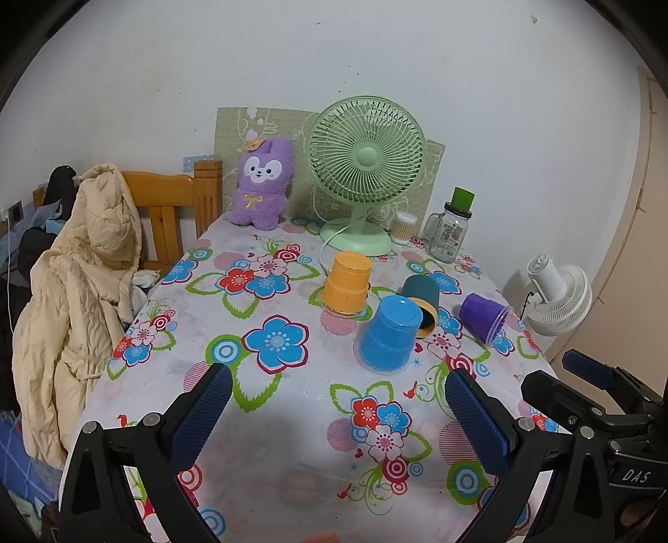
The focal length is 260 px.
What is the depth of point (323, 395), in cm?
26.7
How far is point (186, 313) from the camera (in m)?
0.320
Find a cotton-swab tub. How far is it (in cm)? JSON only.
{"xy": [402, 227], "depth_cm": 62.3}
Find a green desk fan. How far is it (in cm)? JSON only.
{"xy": [365, 167], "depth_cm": 40.6}
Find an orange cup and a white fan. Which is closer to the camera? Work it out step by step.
Orange cup: at (347, 285), depth ≈ 35.2 cm
White fan: at (557, 292), depth ≈ 62.2 cm
Comparison: 35.2 < 62.2
Closer to the camera: orange cup
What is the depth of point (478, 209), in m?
0.674
